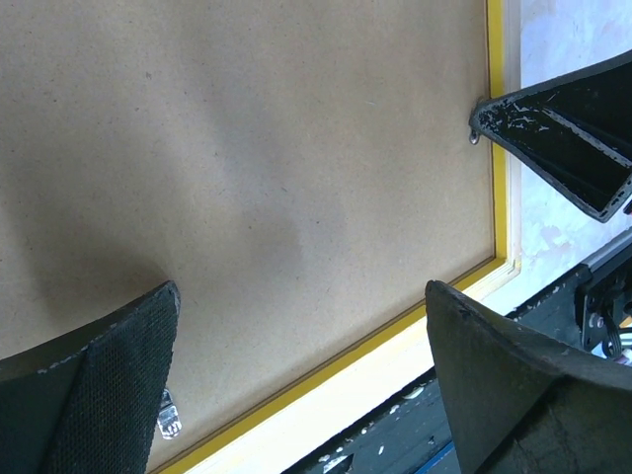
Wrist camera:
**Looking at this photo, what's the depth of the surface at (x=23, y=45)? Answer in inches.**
4.6

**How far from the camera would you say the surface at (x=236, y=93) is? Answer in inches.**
6.1

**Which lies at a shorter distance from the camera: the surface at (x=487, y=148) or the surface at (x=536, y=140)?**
surface at (x=536, y=140)

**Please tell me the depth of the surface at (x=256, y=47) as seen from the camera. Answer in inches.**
6.1

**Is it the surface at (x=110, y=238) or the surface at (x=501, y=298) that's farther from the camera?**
surface at (x=501, y=298)

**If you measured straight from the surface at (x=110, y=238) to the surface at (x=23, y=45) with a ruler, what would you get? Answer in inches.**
2.4

